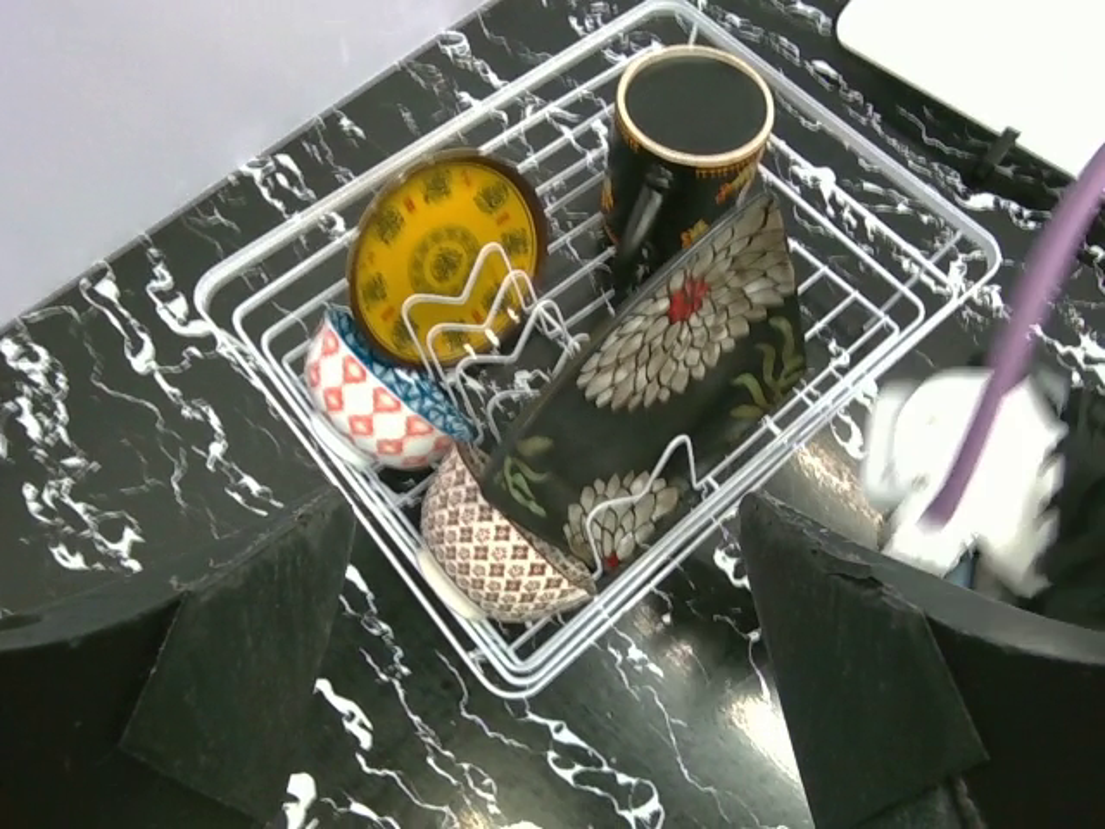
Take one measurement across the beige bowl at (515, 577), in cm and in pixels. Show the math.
Real size ≈ 9.0 cm
Edges: (428, 488), (543, 617)
Size in pixels = sqrt((543 - 428)^2 + (617 - 488)^2) = 173 px
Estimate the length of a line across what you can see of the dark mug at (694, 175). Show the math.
Real size ≈ 9.5 cm
Edges: (608, 162), (749, 184)
Size in pixels = sqrt((749 - 608)^2 + (184 - 162)^2) = 143 px
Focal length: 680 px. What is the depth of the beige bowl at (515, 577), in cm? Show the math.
Depth = focal length * real size / size in pixels = 680 * 9.0 / 173 = 35.4 cm
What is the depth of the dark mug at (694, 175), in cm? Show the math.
Depth = focal length * real size / size in pixels = 680 * 9.5 / 143 = 45.2 cm
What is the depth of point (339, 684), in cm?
42.5
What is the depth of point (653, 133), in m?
0.42
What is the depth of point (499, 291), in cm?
43.9
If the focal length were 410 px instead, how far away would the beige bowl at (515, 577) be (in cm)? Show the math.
Depth = focal length * real size / size in pixels = 410 * 9.0 / 173 = 21.3 cm
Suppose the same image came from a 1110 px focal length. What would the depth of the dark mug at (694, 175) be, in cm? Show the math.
Depth = focal length * real size / size in pixels = 1110 * 9.5 / 143 = 73.7 cm
